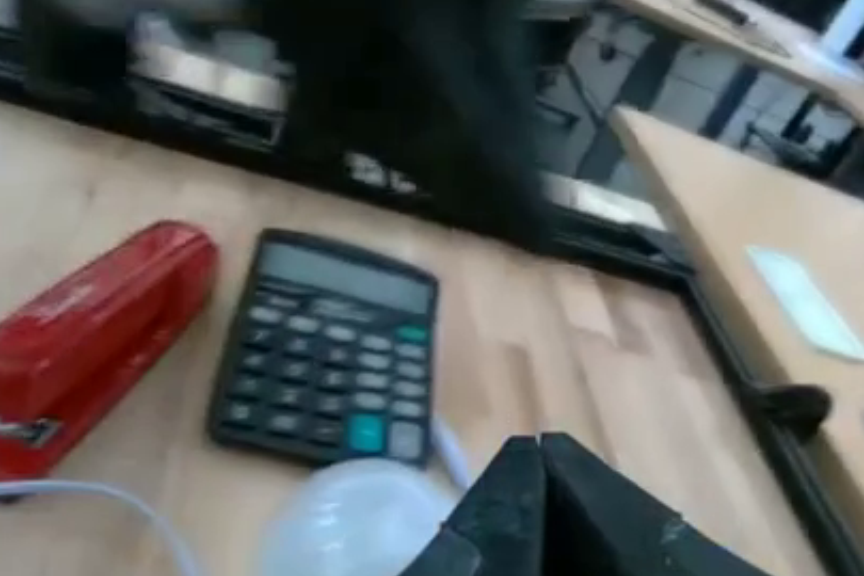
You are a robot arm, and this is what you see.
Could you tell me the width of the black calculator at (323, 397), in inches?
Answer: 4.6 in.
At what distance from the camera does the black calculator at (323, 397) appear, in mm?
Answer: 374 mm.
